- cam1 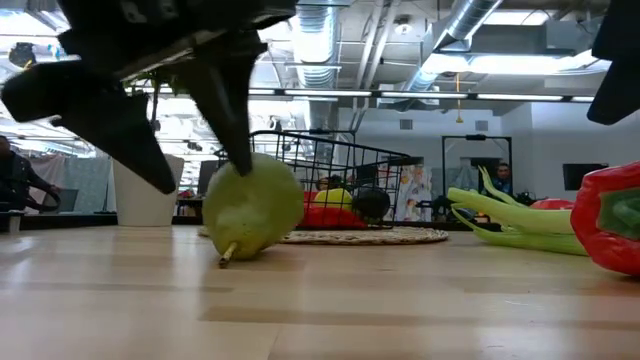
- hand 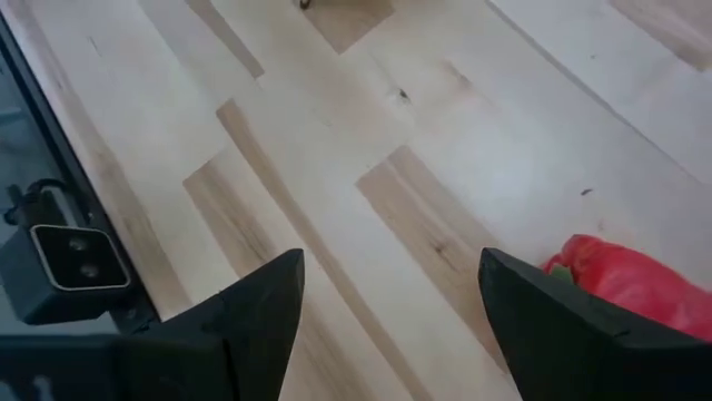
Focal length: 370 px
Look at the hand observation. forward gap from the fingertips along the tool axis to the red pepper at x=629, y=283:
1.4 cm
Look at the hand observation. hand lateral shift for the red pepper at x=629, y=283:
right by 8.6 cm
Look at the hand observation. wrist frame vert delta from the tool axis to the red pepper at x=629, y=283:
down by 1.7 cm
